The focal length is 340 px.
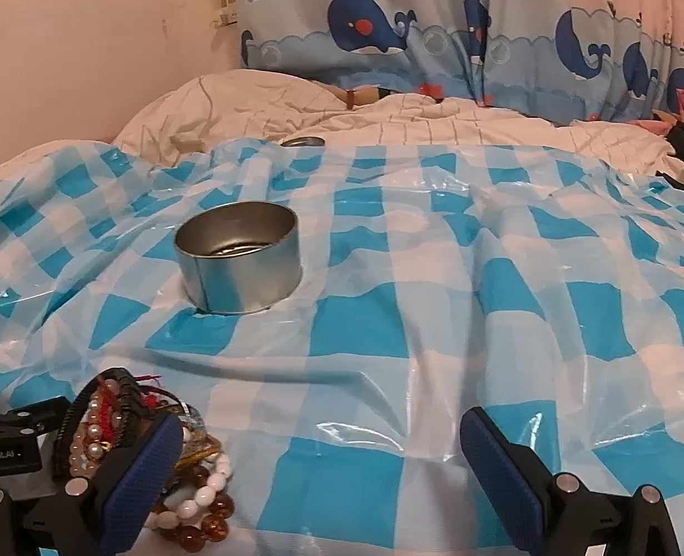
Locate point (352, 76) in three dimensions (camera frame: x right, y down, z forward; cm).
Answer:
(4.2, -65.8, 97.3)

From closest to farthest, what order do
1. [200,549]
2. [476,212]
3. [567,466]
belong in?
[200,549] → [567,466] → [476,212]

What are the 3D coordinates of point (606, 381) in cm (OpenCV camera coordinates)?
(15.7, 5.4, 14.9)

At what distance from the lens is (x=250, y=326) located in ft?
0.73

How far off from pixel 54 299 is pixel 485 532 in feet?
1.32

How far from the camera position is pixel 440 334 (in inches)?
7.38

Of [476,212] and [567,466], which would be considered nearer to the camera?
[567,466]

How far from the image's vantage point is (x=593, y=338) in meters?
0.16

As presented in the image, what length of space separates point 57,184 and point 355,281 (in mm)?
475

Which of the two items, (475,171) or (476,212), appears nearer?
(476,212)

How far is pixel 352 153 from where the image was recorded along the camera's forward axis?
60.5 centimetres

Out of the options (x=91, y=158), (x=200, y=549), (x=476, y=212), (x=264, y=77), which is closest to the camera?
(x=200, y=549)

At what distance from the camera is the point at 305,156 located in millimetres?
598

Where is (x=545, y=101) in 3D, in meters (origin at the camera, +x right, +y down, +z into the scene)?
(0.579, -0.521, 0.751)

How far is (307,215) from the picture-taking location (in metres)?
0.37

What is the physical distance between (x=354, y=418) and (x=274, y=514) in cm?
6.2

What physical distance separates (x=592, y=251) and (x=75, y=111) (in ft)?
3.71

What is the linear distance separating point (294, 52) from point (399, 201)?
871mm

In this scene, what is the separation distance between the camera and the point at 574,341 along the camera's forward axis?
15.8cm

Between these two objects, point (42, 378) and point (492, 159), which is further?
point (492, 159)

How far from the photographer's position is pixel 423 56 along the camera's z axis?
0.85 m

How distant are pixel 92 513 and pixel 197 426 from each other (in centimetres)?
10.6

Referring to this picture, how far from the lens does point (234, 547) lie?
3.89 inches
